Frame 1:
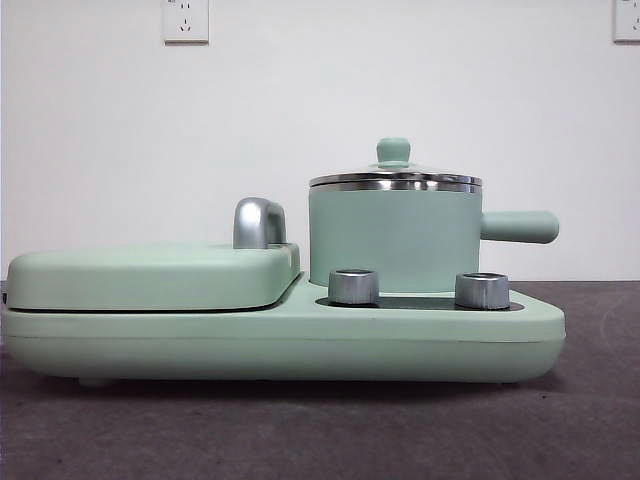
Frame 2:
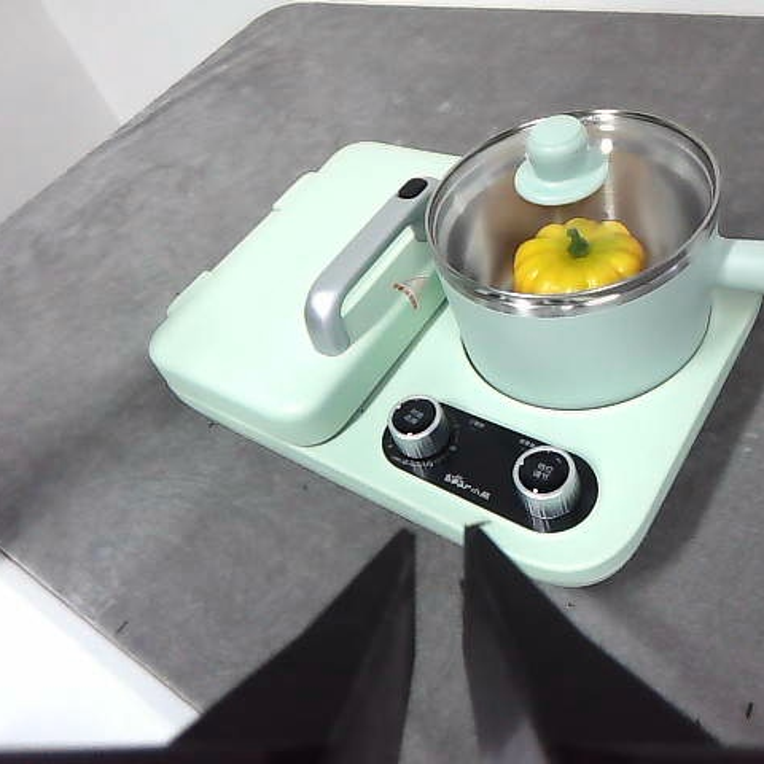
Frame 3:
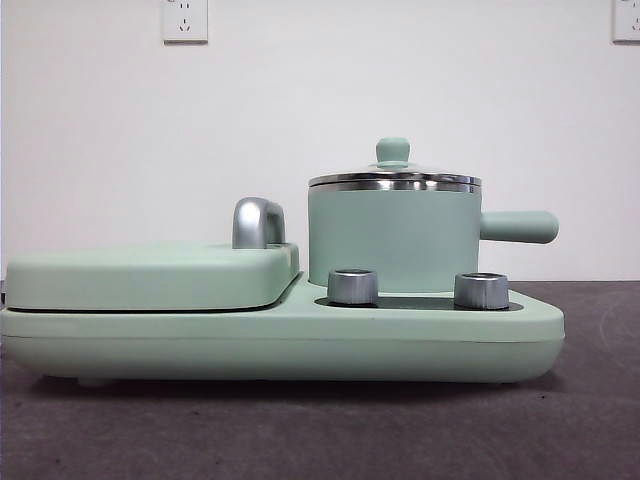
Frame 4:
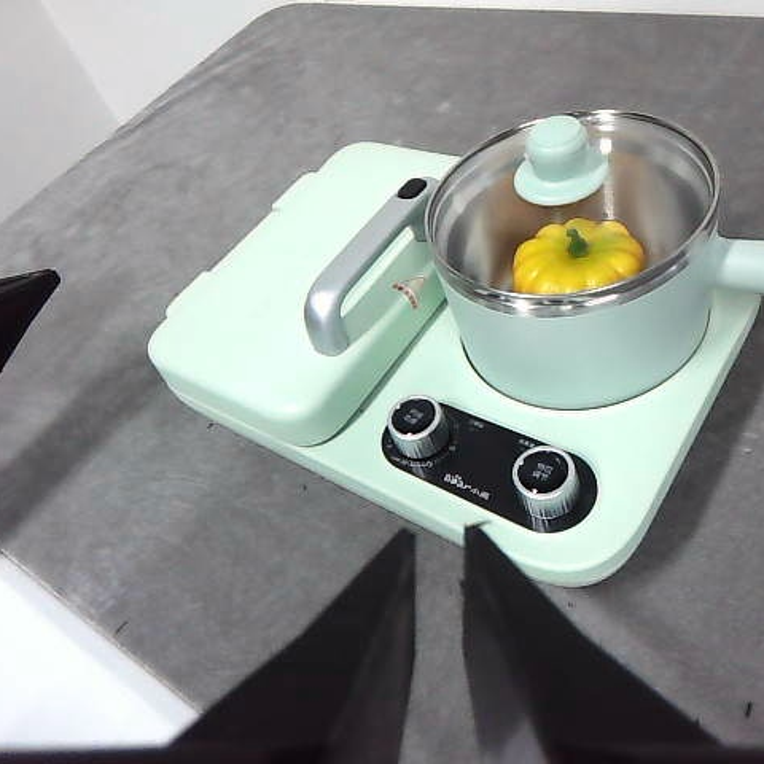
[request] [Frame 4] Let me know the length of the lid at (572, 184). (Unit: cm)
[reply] Approximately 15.2 cm.
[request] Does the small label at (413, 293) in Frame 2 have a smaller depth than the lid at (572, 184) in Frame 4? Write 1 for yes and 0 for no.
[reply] 0
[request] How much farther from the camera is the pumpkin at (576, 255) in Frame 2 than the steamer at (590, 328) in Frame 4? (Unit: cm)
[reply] 5.7 cm.
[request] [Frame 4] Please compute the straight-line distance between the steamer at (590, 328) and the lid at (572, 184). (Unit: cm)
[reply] Approximately 7.6 cm.
